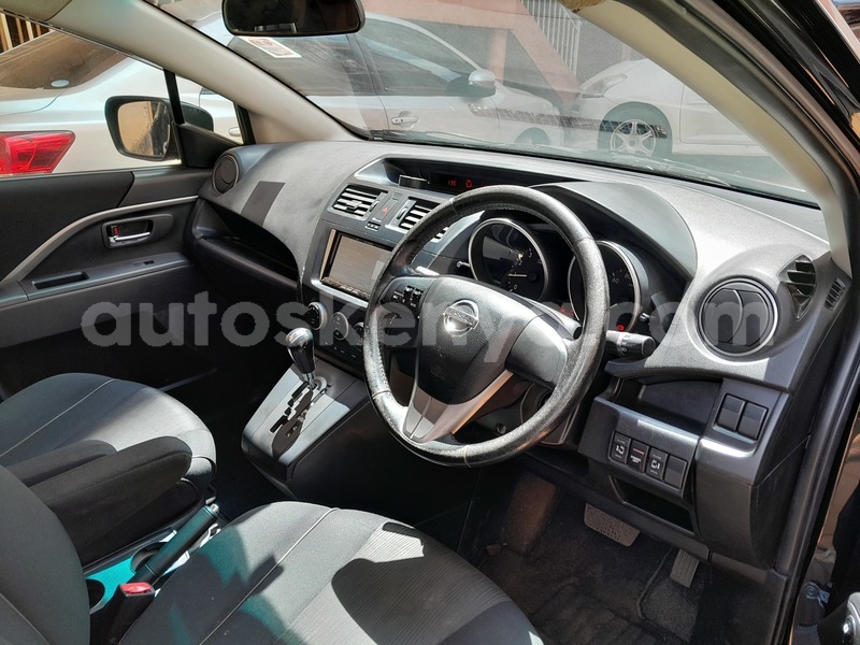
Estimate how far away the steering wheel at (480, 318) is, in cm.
89.4
